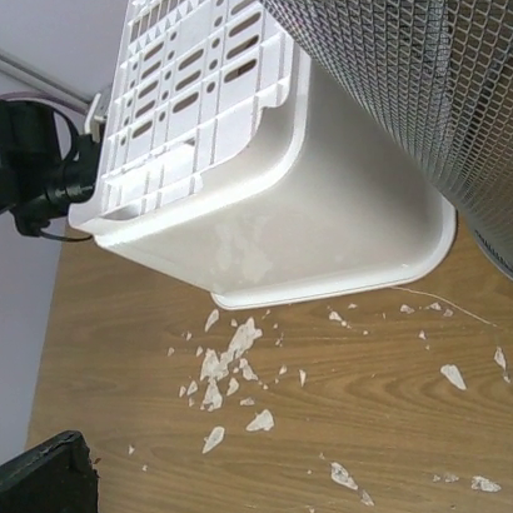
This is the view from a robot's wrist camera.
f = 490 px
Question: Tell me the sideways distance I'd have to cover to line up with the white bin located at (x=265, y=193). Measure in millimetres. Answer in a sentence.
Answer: Measured sideways from the fingers, the position of the white bin located at (x=265, y=193) is 34mm to the left.

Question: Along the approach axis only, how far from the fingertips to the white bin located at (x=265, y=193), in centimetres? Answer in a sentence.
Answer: To be level with the white bin located at (x=265, y=193), the gripper must still advance 20.2cm.

